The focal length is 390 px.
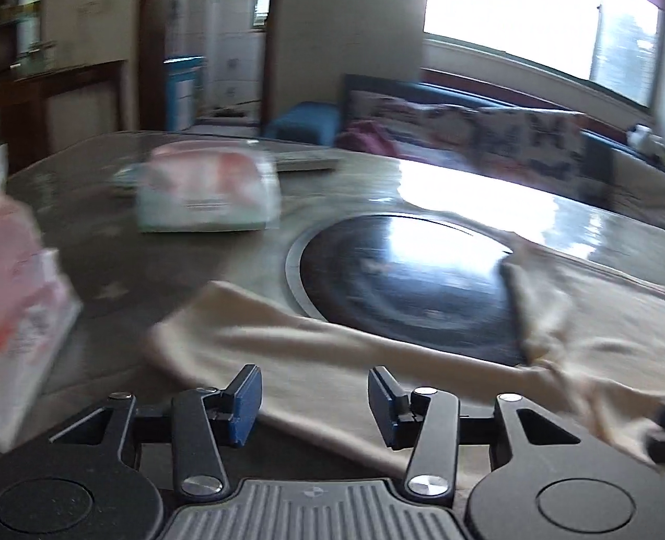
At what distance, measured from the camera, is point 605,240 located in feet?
1.469

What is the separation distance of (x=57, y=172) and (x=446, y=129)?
5.367ft

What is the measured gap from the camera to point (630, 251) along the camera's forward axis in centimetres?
43.5

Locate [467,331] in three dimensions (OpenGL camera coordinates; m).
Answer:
(0.095, -0.042, -0.260)

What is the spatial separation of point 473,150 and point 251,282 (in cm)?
170.3

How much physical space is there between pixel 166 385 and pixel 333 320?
113 mm

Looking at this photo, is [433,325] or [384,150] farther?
[384,150]

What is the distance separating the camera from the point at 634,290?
336mm

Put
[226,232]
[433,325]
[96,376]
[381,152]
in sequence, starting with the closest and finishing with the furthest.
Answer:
[96,376]
[433,325]
[226,232]
[381,152]

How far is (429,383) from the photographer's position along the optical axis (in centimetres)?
20.5

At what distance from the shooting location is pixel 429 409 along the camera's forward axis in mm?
96

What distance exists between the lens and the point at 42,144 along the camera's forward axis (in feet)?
5.879

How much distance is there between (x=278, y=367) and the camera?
0.670 feet

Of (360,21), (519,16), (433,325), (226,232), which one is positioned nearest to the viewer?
(433,325)

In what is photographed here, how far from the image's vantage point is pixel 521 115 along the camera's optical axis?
163.0cm

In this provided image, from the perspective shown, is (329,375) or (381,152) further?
(381,152)

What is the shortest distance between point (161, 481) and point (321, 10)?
2.041m

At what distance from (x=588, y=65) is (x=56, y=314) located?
3215 mm

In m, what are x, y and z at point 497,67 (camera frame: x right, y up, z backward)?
(1.118, 1.359, -2.185)

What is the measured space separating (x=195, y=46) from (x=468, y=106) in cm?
295.5

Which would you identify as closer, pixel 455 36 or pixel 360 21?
pixel 360 21

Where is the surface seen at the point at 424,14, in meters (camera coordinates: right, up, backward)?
(0.477, 1.288, -1.616)

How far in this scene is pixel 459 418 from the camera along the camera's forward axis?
92mm
